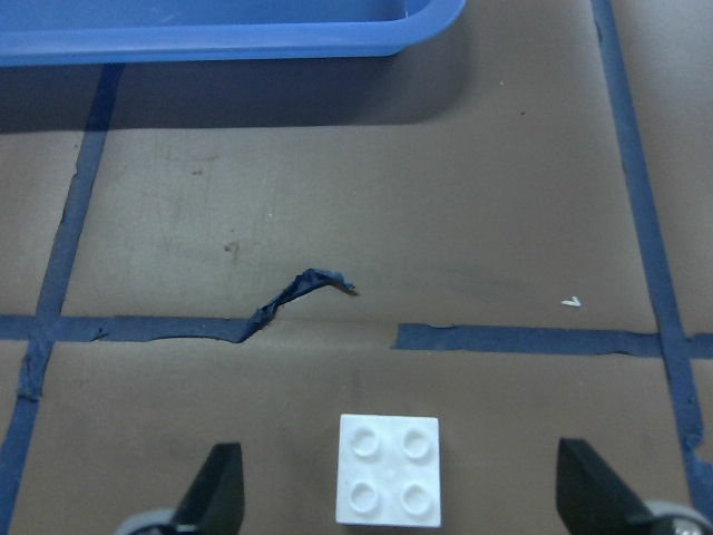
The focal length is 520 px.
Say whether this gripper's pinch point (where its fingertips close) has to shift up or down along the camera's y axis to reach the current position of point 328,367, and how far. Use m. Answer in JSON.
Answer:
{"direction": "up", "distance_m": 0.021}

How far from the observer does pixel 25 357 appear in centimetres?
19.4

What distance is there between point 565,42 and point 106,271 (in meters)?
0.234

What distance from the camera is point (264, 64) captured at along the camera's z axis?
24.6cm

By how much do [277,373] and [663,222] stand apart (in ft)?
0.553

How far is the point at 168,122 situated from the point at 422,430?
173 mm

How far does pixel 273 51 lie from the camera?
212 millimetres

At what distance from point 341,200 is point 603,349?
0.388ft

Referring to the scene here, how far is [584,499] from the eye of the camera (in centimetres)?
12.8

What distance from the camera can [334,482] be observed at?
0.585 feet

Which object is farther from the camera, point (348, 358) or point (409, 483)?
point (348, 358)

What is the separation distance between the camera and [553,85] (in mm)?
242

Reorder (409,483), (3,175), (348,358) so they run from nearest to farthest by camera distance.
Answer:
1. (409,483)
2. (348,358)
3. (3,175)

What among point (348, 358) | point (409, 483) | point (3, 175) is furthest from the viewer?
point (3, 175)

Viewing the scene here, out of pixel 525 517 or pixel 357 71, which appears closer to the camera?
pixel 525 517

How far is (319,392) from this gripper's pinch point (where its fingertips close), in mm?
41

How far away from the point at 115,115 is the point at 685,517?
0.905 ft

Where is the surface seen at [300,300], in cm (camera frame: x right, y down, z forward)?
(-2.3, 1.3, 20.3)

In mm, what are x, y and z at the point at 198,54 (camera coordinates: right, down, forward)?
(-66, -88, 213)

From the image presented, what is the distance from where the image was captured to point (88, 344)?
196mm

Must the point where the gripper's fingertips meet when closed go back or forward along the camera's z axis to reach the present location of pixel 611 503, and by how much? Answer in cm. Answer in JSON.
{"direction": "back", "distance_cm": 4.6}

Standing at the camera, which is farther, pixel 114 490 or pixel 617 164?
pixel 617 164

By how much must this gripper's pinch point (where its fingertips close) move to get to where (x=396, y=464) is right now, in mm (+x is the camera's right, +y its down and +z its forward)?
(0, 4, 3)

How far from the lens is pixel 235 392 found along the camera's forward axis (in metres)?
0.189

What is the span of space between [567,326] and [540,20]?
0.157 meters

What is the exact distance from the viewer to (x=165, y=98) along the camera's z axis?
23.8 cm

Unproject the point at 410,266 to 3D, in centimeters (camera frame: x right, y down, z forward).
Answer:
(2.1, 0.0, 20.8)
